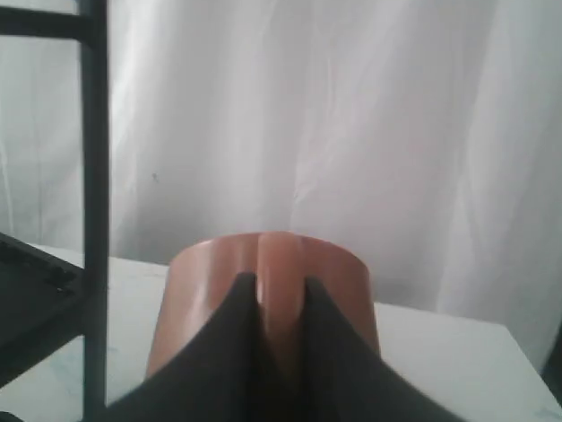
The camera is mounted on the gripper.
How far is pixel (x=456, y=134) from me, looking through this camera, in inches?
24.2 in.
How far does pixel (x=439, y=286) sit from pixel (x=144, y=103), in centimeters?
52.1 cm.
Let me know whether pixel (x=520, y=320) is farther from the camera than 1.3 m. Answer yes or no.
No.
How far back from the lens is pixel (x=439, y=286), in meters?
0.698 m.
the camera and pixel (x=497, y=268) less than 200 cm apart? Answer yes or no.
Yes.
